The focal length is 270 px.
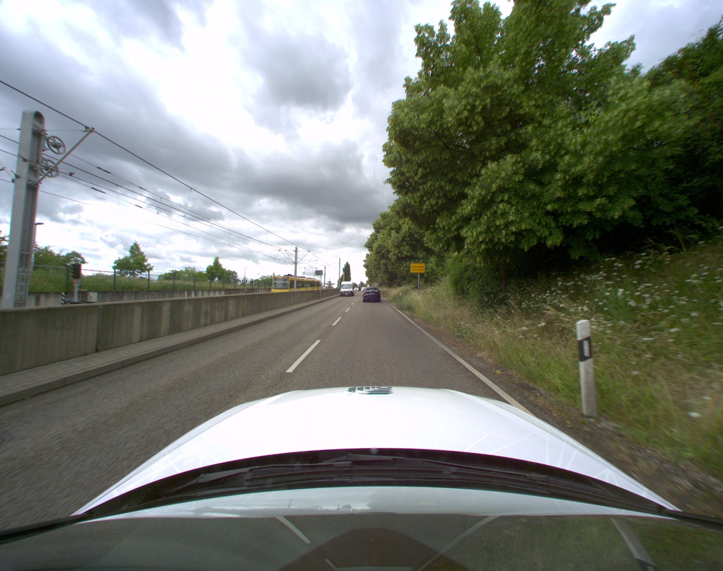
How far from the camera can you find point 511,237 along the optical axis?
22.2ft

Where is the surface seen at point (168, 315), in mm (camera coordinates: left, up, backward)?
(5788, -903, -7896)

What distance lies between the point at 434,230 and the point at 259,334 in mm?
7531

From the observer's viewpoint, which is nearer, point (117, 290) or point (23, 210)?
point (23, 210)

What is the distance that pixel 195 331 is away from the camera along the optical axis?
8674mm

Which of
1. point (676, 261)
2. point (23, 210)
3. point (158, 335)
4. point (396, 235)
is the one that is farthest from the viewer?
point (396, 235)

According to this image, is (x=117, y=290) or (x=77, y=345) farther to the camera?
(x=117, y=290)

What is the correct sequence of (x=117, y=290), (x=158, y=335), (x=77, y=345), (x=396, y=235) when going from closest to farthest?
(x=77, y=345)
(x=158, y=335)
(x=117, y=290)
(x=396, y=235)

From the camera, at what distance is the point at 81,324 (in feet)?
18.1

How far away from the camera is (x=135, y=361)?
18.6 ft

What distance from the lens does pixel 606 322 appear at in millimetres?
5358

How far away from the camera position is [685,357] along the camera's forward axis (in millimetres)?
3956

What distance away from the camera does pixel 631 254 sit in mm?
8018

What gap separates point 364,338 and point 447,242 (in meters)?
4.26

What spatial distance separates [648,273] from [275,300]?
1638 centimetres

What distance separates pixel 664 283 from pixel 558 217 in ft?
7.97

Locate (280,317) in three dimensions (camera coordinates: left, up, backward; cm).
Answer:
(444, -172, -1396)

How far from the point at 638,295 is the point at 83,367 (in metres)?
10.9

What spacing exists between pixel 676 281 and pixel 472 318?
4.61m

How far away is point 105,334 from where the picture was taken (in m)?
6.03

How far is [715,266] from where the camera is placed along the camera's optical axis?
5.23 meters

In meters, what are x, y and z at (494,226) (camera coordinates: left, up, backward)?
(-3.27, 1.45, -6.94)

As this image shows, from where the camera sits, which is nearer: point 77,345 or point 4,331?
point 4,331
